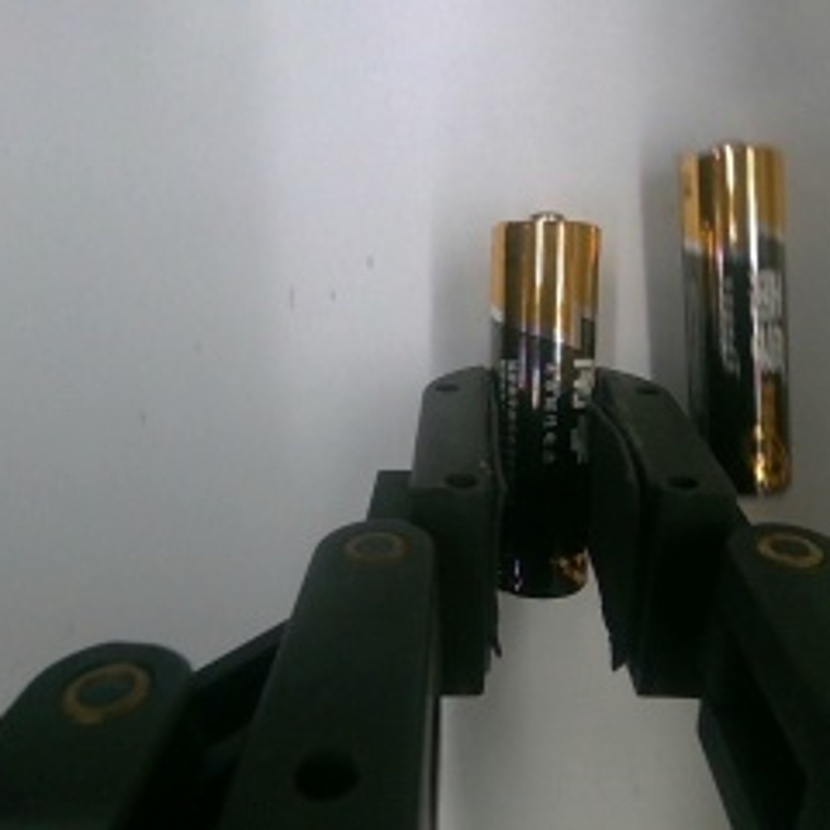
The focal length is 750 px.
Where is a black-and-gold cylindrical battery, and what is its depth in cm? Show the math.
Position in the image: (544, 250)
Opposite edges: (546, 216), (546, 596)
Size in pixels = 596 - 216 = 380 px
Actual size ≈ 4.8 cm
Depth = focal length × actual size / size in pixels = 750 × 4.8 / 380 = 9.5 cm
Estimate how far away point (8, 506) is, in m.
0.120
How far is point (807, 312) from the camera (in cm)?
11.7
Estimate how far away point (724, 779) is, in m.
0.073
